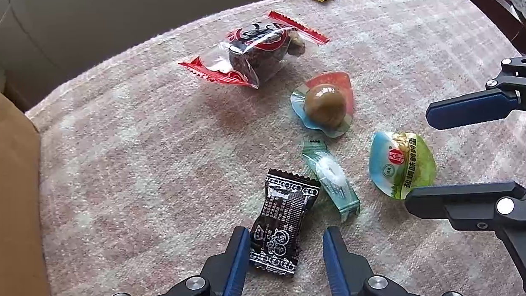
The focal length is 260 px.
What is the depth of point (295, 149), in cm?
14.9
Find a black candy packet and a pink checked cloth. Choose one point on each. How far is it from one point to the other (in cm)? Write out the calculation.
Black candy packet: at (281, 224), depth ≈ 12.4 cm
Pink checked cloth: at (136, 149), depth ≈ 13.8 cm
Offset across the image ≈ 9.7 cm
Depth offset = 13.8 - 12.4 = 1.4 cm
Total distance = √(offset across the image² + depth offset²) = √(9.7² + 1.4²) = 9.8 cm
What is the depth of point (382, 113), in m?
0.167
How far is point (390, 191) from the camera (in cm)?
13.3
